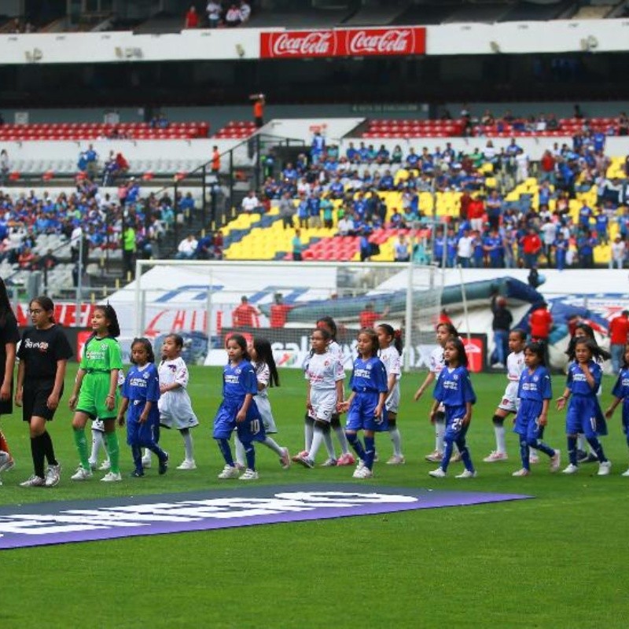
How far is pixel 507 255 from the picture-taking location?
1825 inches

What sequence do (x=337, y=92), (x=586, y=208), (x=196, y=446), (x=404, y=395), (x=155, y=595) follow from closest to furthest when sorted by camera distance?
(x=155, y=595) → (x=196, y=446) → (x=404, y=395) → (x=586, y=208) → (x=337, y=92)

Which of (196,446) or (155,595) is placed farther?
(196,446)

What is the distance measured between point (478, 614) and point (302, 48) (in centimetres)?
5303

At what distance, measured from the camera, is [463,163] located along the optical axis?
174 ft

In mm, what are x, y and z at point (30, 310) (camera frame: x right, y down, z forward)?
(-2817, -43, 16328)

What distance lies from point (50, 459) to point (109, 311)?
1570mm

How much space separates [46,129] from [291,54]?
1041 centimetres

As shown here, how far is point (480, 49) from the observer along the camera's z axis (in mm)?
58531

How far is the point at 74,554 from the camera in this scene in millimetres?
11383

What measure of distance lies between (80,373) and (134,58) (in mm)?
48292

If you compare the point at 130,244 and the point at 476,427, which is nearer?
the point at 476,427

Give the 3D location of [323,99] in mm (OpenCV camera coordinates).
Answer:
(352, -8361, 64062)

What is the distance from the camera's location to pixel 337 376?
18422mm

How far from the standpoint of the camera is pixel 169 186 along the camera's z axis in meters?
56.7

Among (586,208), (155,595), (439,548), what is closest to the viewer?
(155,595)

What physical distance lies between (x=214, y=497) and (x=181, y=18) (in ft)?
176

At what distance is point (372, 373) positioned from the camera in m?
17.7

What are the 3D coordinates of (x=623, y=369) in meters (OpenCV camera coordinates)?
(3.48, 0.62, 18.55)

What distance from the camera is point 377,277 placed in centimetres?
4162

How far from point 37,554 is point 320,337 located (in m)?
7.25

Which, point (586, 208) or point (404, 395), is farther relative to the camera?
point (586, 208)

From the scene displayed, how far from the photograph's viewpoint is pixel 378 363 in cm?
1773
